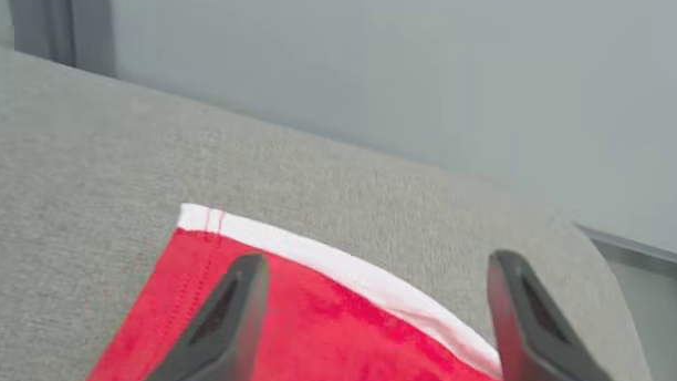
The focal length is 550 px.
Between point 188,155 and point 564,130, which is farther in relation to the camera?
point 564,130

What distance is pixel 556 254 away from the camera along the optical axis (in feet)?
1.188

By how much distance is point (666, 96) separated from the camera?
607 millimetres

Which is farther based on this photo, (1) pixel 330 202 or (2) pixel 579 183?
(2) pixel 579 183

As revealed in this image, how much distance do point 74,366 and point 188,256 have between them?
7.0 cm

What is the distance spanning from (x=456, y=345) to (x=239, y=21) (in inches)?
18.35

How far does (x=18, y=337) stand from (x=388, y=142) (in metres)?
0.529

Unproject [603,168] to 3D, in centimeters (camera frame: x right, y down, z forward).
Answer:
(34.5, -2.9, 68.9)

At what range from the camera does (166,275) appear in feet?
0.846

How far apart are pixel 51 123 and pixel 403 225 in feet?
0.700

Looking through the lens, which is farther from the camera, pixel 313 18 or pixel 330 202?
pixel 313 18

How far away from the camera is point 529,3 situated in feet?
1.832

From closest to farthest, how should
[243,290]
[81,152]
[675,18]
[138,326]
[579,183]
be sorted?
1. [243,290]
2. [138,326]
3. [81,152]
4. [675,18]
5. [579,183]

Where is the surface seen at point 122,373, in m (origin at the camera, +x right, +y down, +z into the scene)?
(-0.085, 0.073, 0.216)

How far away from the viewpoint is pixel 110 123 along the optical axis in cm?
33.5

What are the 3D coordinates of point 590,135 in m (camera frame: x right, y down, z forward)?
(0.311, -0.068, 0.656)

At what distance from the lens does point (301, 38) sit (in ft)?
2.031

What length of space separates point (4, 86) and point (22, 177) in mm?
82

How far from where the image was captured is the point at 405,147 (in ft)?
2.301

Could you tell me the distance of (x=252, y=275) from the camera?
99 mm

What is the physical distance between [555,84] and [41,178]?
0.532 metres

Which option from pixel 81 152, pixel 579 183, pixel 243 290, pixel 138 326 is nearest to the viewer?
pixel 243 290

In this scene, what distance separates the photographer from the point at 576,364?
0.077 meters
